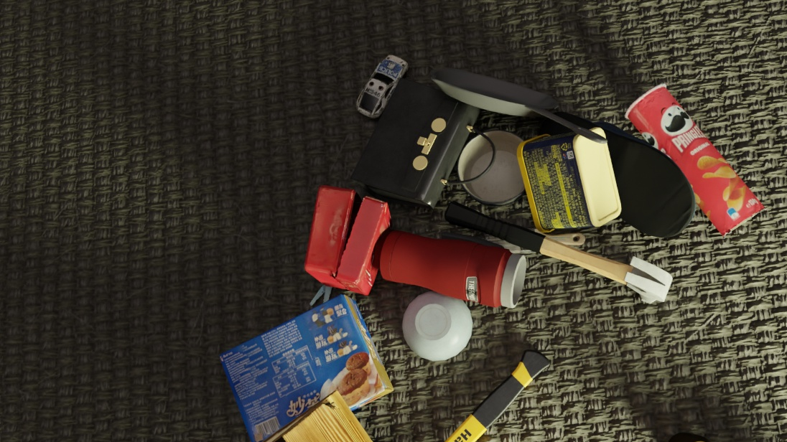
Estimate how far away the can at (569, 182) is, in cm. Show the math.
Edge pixels: (559, 134), (580, 229)
True size parallel to the image plane ≈ 13.6 cm
Size in pixels = sqrt((580 - 559)^2 + (229 - 134)^2) = 97 px
Focal length ≈ 660 px
Distance from the camera = focal length * true size / size in pixels = 660 * 13.6 / 97 = 92.5 cm
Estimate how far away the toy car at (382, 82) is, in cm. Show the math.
Edge pixels: (398, 56), (363, 115)
True size parallel to the image plane ≈ 11.0 cm
Size in pixels = sqrt((398 - 363)^2 + (115 - 56)^2) = 69 px
Distance from the camera = focal length * true size / size in pixels = 660 * 11.0 / 69 = 105.2 cm
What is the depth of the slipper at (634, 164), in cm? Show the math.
Edge pixels: (559, 112), (676, 235)
True size parallel to the image plane ≈ 24.6 cm
Size in pixels = sqrt((676 - 559)^2 + (235 - 112)^2) = 170 px
Distance from the camera = focal length * true size / size in pixels = 660 * 24.6 / 170 = 95.5 cm
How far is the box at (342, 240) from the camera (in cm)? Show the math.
Edge pixels: (354, 190), (330, 287)
True size parallel to the image plane ≈ 14.2 cm
Size in pixels = sqrt((354 - 330)^2 + (287 - 190)^2) = 100 px
Distance from the camera = focal length * true size / size in pixels = 660 * 14.2 / 100 = 93.7 cm
